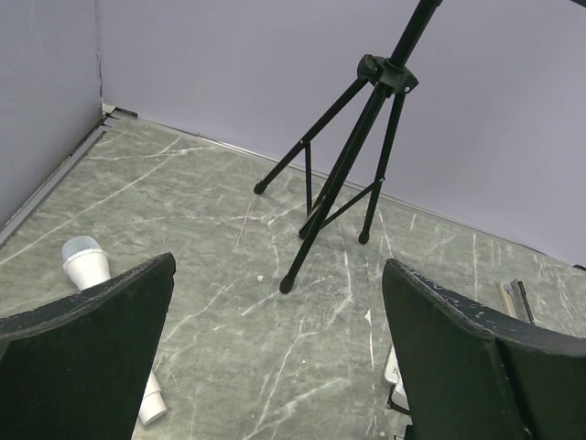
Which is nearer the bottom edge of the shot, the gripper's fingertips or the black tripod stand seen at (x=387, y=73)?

The gripper's fingertips

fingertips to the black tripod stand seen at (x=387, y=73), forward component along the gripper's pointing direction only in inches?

About 11.6 inches

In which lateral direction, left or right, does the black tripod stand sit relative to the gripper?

Right

